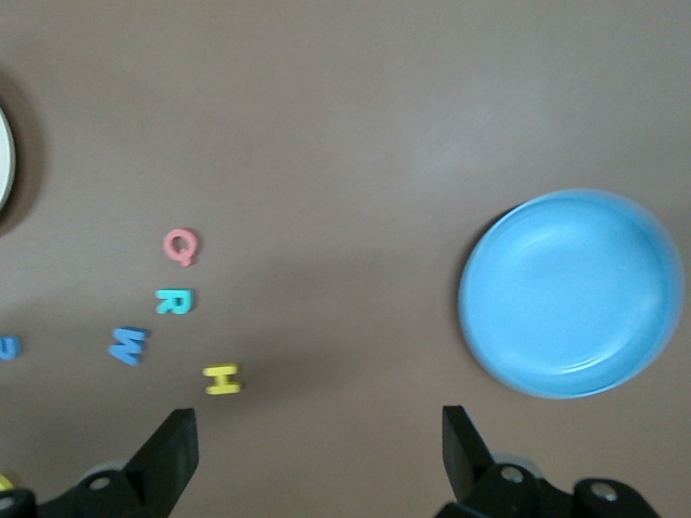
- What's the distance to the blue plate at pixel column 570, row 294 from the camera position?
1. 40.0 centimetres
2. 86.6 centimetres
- 1.
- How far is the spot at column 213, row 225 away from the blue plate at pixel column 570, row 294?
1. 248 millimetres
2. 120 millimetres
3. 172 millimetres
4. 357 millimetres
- 4.
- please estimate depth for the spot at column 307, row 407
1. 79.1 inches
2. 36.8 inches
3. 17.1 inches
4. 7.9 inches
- 3.
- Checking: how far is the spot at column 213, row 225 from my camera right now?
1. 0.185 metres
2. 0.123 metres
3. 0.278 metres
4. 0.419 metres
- 4.
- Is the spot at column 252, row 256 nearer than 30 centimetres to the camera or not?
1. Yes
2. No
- 2.
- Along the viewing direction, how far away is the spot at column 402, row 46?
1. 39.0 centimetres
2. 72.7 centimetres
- 1.
